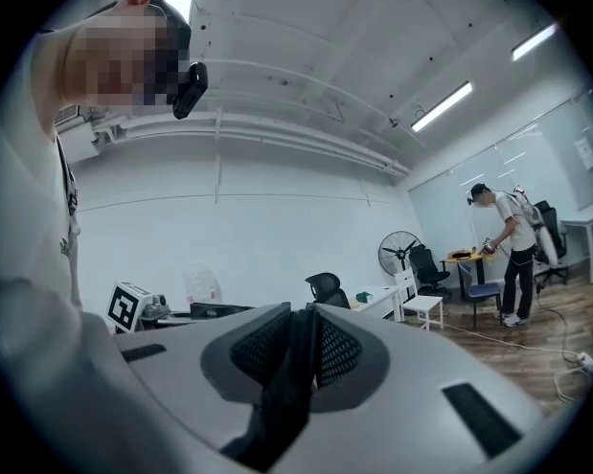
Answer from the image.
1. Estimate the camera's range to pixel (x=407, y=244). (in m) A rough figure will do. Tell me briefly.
Pixel (x=407, y=244) is at a depth of 2.2 m.
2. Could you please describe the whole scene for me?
This is a wide, fisheye view of a bright room with white walls, exposed pipes overhead and a wood-look floor. One person is close to the camera on the left with a blurred face, while another stands in the background on the right near some chairs and a small table. A pale grey device with dark mesh-like pads fills the foreground.
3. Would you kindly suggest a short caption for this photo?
Fisheye view from a gripper of two people in a white-walled workspace.
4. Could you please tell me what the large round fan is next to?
The fan is next to a black office chair, by the wall.
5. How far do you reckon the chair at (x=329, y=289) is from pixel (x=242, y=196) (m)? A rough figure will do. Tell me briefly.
From the chair at (x=329, y=289) to pixel (x=242, y=196) it is 1.4 m.
